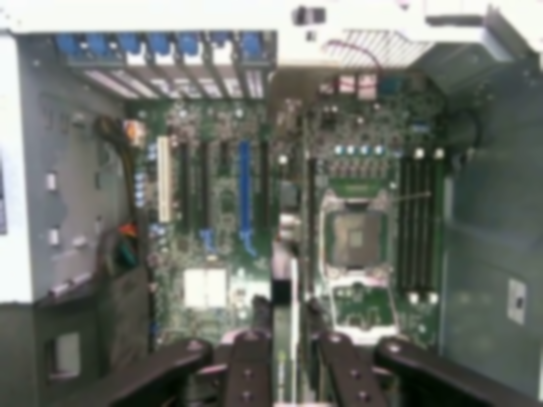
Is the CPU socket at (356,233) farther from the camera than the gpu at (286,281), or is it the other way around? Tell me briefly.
The CPU socket lies farther out.
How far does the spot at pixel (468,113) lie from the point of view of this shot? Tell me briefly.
Close to 29.6 centimeters.
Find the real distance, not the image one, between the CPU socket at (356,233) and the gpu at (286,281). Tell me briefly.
23.5 centimeters
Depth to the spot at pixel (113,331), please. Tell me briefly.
Depth: 26.4 centimeters.
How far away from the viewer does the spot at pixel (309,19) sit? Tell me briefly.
19.1 centimeters, roughly.
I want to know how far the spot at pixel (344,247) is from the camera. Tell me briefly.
35.0 centimeters from the camera.
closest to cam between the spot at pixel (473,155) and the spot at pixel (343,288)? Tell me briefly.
Looks like the spot at pixel (473,155).
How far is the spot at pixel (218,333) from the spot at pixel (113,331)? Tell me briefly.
Roughly 12.4 centimeters in a straight line.
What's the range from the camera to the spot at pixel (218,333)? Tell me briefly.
I'd say 36.0 centimeters.
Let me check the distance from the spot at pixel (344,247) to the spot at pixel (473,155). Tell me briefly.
They're about 14.7 centimeters apart.
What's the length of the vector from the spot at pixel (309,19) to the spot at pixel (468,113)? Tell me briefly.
~18.9 centimeters
